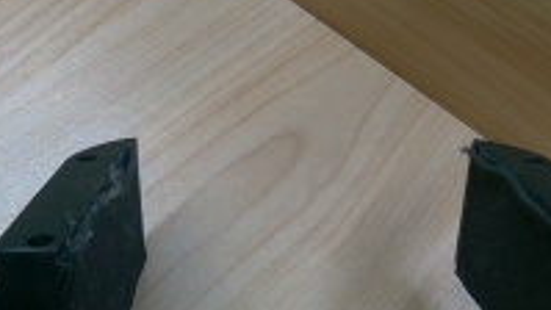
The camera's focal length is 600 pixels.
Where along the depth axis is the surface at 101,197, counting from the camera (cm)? 7.6 cm
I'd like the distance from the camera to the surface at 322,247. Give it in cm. 11.2 cm
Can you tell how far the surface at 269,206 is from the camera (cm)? 11.4 cm
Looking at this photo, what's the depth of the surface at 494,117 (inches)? 5.0 in
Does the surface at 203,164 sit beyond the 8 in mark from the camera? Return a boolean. false
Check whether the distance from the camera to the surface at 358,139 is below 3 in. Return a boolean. false
